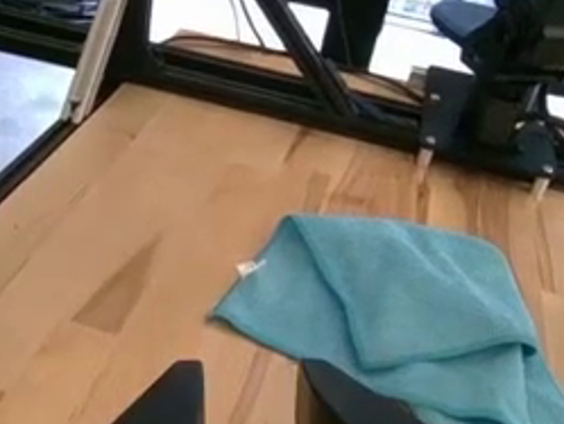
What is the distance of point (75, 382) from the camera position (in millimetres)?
414

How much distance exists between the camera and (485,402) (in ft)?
1.446

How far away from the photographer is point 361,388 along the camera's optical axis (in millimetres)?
96

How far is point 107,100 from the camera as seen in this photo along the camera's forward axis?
716 millimetres

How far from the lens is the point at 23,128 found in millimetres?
2334

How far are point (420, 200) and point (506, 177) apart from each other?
11.4 cm

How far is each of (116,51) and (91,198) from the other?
8.84 inches

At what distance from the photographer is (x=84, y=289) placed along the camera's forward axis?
18.99 inches

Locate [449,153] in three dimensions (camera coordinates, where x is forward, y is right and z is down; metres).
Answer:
(0.727, 0.155, -0.054)

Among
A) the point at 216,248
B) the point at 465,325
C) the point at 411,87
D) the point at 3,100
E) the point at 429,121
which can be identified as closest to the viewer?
the point at 465,325

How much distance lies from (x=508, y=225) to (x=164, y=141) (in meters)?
0.311

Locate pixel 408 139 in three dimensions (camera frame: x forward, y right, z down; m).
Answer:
(0.740, 0.119, -0.069)

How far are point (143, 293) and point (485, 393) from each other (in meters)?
0.224

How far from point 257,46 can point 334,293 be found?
17.57 inches

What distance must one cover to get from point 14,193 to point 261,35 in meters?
0.436

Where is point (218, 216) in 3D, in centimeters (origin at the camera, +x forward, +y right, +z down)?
(58.6, -5.2, 0.4)

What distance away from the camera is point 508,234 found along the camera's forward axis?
64.8 cm

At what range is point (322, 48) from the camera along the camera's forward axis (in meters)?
1.081

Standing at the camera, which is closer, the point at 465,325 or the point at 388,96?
the point at 465,325

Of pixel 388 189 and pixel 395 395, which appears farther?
pixel 388 189

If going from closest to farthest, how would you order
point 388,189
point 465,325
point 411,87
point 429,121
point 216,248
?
point 465,325 < point 216,248 < point 388,189 < point 429,121 < point 411,87

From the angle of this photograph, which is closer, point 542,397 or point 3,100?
point 542,397

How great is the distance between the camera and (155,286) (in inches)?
19.67
